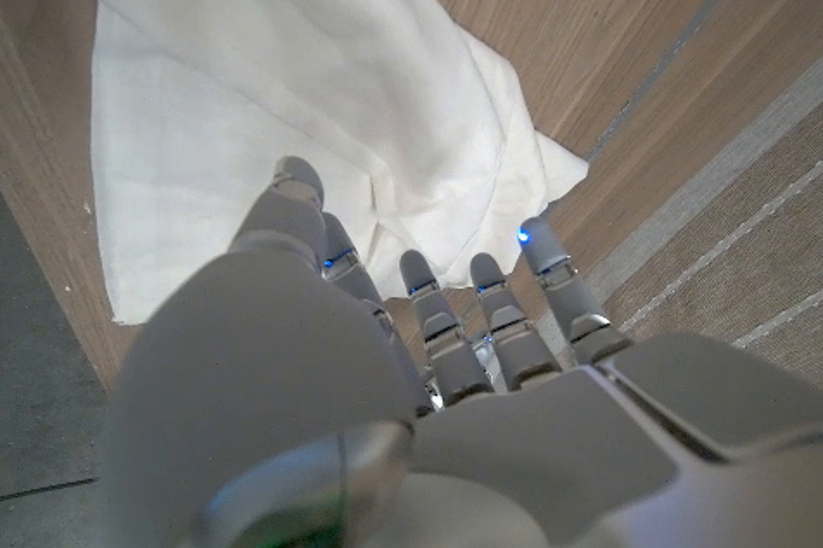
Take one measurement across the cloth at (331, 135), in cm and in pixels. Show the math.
True size ≈ 27.7 cm
Opposite edges: (91, 151), (530, 122)
Size in pixels = √((530 - 91)² + (151 - 122)²) = 440 px
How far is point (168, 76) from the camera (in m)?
0.191
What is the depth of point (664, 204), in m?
0.587
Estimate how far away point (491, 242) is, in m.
0.428
